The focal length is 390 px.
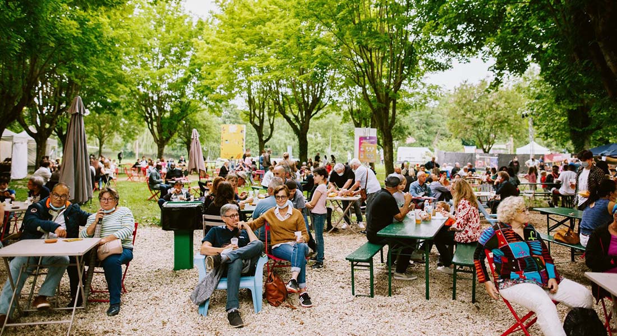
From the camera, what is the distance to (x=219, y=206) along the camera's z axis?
561cm

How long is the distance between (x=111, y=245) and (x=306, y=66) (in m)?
12.1

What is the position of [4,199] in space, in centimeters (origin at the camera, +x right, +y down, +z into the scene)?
(-538, 56, 688)

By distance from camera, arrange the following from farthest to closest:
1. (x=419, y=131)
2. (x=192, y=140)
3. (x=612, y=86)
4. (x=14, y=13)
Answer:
(x=419, y=131) > (x=192, y=140) > (x=14, y=13) > (x=612, y=86)

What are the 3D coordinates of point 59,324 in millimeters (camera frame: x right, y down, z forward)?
(-2589, 1628, 4039)

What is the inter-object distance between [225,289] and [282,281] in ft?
2.98

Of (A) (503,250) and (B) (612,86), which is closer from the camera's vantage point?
(A) (503,250)

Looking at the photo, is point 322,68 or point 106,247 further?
point 322,68

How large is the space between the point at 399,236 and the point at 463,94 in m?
34.3

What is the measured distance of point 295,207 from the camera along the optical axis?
636 cm

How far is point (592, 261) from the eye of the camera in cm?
400

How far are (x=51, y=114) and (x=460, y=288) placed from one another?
22.9 m

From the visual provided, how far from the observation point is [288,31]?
16734mm

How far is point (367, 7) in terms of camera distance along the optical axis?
45.9ft

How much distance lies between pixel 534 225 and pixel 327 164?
1013 cm

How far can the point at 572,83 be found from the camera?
9.17 m

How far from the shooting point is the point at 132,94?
88.2 ft

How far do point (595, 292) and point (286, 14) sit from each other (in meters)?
16.6

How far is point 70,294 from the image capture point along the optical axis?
4711 millimetres

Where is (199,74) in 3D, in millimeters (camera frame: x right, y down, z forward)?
(-7485, -6446, 26688)

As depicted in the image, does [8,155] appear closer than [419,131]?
Yes

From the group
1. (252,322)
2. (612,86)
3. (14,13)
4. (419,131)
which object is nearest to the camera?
(252,322)

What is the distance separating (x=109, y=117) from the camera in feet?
125
